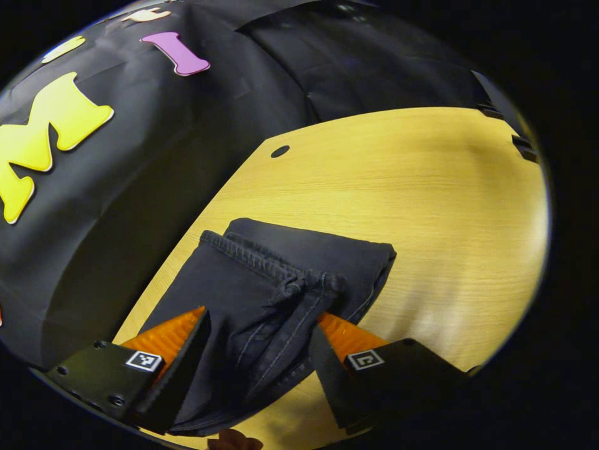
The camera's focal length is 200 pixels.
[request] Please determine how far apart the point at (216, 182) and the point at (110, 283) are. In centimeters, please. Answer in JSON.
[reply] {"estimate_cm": 40.9}
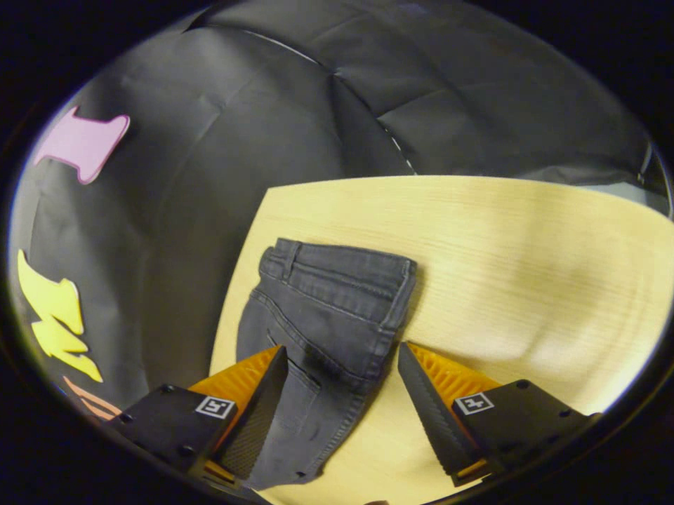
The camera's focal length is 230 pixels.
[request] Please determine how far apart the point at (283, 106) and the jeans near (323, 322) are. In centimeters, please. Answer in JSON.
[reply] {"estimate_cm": 53.7}
